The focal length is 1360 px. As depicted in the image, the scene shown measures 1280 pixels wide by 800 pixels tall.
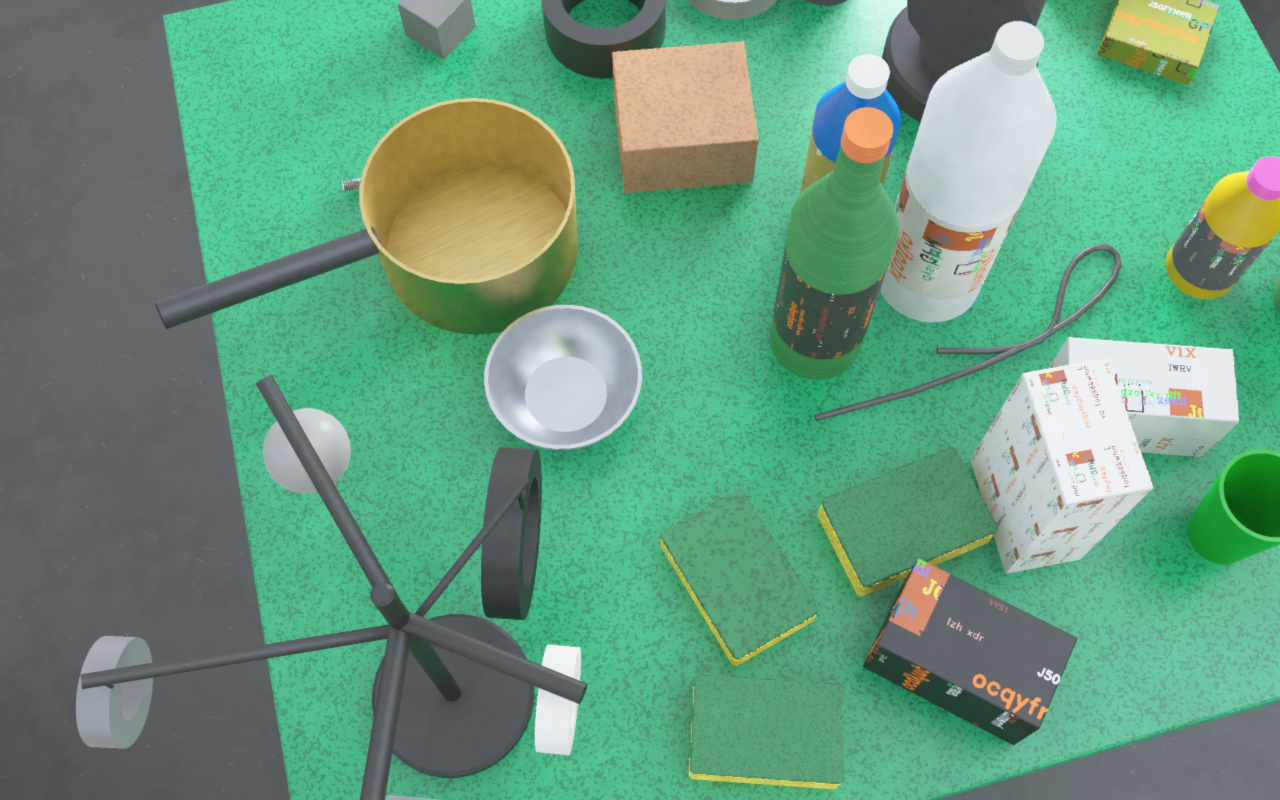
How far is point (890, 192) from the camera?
46.17 inches

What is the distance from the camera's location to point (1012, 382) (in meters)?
1.10

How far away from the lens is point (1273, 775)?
174.3 centimetres

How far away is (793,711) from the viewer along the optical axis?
3.170 ft

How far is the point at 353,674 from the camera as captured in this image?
3.326ft

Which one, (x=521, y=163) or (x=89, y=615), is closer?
(x=521, y=163)

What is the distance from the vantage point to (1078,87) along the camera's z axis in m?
1.21

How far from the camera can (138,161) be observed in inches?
83.66

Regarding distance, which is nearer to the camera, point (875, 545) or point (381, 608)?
point (381, 608)

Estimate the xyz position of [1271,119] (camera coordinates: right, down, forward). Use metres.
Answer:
(0.558, -0.248, 1.198)

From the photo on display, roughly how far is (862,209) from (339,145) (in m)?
0.52

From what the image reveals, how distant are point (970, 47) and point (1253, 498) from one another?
0.42m

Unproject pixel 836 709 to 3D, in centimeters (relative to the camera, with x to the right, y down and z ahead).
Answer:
(14.0, 22.1, 96.6)

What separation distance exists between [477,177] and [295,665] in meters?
0.44

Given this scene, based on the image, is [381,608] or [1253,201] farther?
[1253,201]

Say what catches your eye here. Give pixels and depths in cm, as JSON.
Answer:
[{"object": "box", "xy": [970, 653], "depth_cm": 94.1}, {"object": "block", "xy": [437, 23], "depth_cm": 119.1}]

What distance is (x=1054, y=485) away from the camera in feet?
2.95

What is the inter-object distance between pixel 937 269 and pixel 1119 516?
0.762ft
